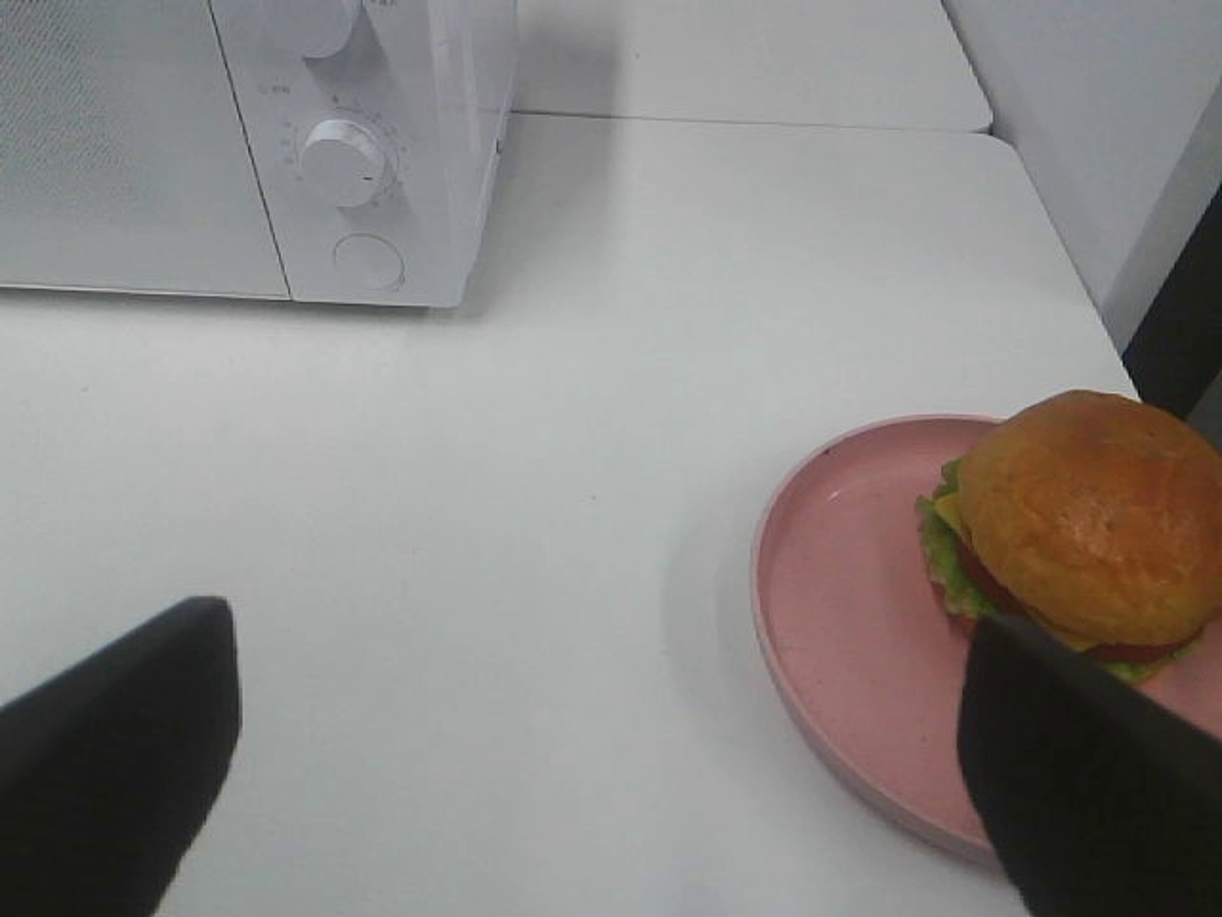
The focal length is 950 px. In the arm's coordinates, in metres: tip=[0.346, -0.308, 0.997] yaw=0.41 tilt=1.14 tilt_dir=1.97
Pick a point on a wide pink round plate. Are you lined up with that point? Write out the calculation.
Wide pink round plate: pixel (839, 572)
Spot straight below the gripper: below the image
Gap right in the image ~ 0.109 m
Gap up in the image ~ 0.172 m
Image right, in the arm's axes = (cos(yaw), sin(yaw)) = (cos(0.41), sin(0.41)) = (0.917, 0.399)
Image up, in the arm's axes = (-sin(yaw), cos(yaw)) = (-0.399, 0.917)
Move = gap right * image right + gap up * image up = 0.109 * (0.917, 0.399) + 0.172 * (-0.399, 0.917) = (0.031, 0.201) m
Target = tip + move = (0.346, -0.308) + (0.031, 0.201) = (0.377, -0.107) m
Length of the move = sqrt(0.031**2 + 0.201**2) = 0.203 m
Lined up (within 0.02 m)? 0.203 >= 0.02, so no
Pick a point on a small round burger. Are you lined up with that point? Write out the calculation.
Small round burger: pixel (1091, 516)
Spot straight below the gripper: below the image
Gap right in the image ~ 0.164 m
Gap up in the image ~ 0.132 m
Image right, in the arm's axes = (cos(yaw), sin(yaw)) = (cos(0.41), sin(0.41)) = (0.917, 0.399)
Image up, in the arm's axes = (-sin(yaw), cos(yaw)) = (-0.399, 0.917)
Move = gap right * image right + gap up * image up = 0.164 * (0.917, 0.399) + 0.132 * (-0.399, 0.917) = (0.098, 0.186) m
Target = tip + move = (0.346, -0.308) + (0.098, 0.186) = (0.444, -0.122) m
Length of the move = sqrt(0.098**2 + 0.186**2) = 0.210 m
Lined up (within 0.02 m)? 0.210 >= 0.02, so no
